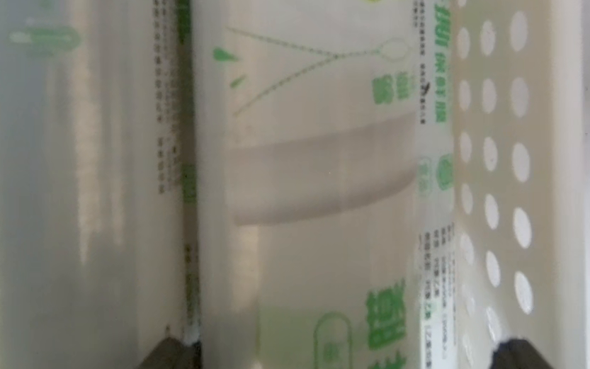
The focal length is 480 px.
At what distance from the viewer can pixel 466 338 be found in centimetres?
14.4

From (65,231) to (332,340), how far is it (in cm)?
5.2

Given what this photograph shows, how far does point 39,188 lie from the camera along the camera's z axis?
0.091 m

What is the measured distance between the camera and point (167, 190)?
0.101 m

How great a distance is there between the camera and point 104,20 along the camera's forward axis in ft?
0.292

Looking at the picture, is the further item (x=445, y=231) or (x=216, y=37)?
(x=445, y=231)

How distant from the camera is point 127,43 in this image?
0.301 ft

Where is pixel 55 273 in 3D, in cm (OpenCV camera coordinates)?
(-4.2, 1.4, 9.4)

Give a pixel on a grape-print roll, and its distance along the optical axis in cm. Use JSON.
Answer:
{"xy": [316, 113], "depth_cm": 8.5}

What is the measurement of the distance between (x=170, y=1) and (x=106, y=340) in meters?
0.062

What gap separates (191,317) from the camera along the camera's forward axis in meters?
0.107

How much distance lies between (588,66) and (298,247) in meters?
0.146

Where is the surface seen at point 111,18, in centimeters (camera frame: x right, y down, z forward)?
(-3.4, -3.0, 9.0)

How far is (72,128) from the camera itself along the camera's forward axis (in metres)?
0.091

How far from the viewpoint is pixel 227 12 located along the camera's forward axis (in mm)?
85

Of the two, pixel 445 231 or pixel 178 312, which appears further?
pixel 445 231

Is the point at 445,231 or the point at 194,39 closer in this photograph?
the point at 194,39

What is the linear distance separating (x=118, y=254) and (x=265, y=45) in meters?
0.046
